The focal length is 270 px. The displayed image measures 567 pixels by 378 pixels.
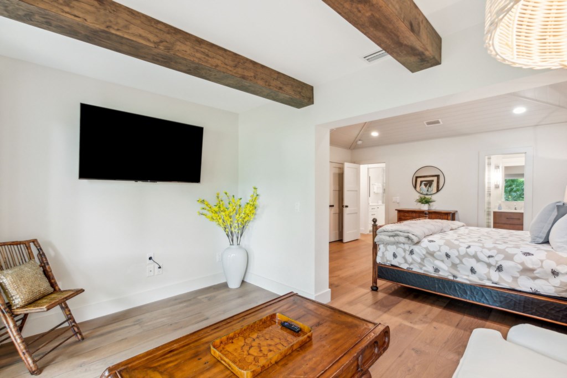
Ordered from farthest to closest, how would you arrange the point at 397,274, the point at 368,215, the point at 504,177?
the point at 368,215
the point at 504,177
the point at 397,274

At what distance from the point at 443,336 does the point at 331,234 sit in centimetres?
424

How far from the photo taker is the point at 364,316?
2.76 meters

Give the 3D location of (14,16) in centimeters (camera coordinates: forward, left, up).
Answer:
(148, 146, 93)

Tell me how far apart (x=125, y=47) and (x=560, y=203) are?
3.97 metres

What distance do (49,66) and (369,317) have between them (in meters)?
3.85

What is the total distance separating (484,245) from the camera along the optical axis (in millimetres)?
2752

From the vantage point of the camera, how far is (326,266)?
3.20 m

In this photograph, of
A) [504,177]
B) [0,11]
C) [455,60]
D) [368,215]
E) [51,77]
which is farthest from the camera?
[368,215]

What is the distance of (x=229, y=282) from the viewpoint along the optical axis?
141 inches

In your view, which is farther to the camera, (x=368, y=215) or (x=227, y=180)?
(x=368, y=215)

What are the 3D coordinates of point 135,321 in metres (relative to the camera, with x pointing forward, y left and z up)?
(2.66, 1.44, -1.29)

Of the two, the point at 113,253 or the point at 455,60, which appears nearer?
the point at 455,60

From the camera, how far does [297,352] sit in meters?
1.36

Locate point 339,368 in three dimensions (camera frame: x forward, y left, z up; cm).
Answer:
(123, -25, -81)

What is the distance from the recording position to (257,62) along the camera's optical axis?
2.45 meters

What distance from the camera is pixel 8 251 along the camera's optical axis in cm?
222

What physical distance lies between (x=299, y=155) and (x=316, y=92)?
2.33 ft

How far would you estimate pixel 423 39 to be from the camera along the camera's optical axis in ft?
5.98

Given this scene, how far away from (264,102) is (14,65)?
2.38 meters

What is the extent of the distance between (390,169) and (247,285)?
4.62 m

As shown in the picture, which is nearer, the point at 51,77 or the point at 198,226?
the point at 51,77

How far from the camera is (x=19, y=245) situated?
2.28m
